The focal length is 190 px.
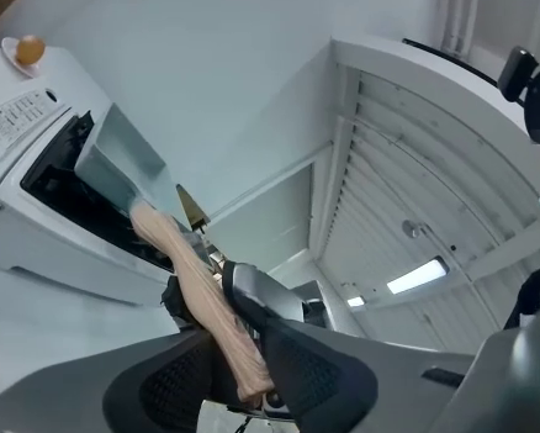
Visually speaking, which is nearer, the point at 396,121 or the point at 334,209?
the point at 396,121

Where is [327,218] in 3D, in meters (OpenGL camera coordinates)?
(1.156, -0.042, -3.741)

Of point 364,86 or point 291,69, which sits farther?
point 364,86

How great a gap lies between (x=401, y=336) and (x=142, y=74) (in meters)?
5.52

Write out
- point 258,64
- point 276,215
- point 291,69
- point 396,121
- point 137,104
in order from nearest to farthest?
point 137,104
point 258,64
point 291,69
point 396,121
point 276,215

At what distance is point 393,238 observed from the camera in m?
2.47

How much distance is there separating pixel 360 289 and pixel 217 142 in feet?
15.09

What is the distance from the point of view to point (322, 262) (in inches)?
210.32

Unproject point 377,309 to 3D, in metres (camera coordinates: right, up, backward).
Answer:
(2.538, -2.056, -3.779)

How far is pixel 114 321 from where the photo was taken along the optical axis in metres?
0.16

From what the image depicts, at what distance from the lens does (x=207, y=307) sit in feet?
0.30

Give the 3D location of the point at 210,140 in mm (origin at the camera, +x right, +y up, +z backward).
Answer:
(-443, 595, -1331)

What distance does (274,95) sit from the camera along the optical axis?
1.37 metres

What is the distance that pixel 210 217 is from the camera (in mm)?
1929

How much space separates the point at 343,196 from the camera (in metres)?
3.14

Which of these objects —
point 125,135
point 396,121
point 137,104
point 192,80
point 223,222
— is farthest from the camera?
point 223,222

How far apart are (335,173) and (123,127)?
265.3 centimetres

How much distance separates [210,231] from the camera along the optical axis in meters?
2.42

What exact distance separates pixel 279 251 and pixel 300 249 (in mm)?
1012

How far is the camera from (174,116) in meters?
1.05

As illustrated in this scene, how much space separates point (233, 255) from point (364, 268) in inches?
106.38

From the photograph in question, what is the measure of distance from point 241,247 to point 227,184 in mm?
1696

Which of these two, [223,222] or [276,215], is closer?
[223,222]
